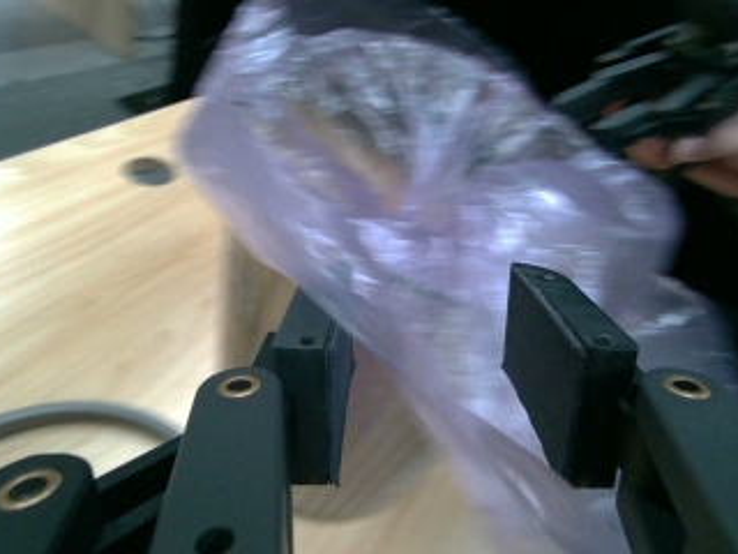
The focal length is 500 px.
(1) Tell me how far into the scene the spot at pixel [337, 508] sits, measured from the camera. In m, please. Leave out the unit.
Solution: 0.348
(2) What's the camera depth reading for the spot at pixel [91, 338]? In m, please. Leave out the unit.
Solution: 0.389
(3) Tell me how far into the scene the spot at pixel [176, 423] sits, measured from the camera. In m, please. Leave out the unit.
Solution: 0.363
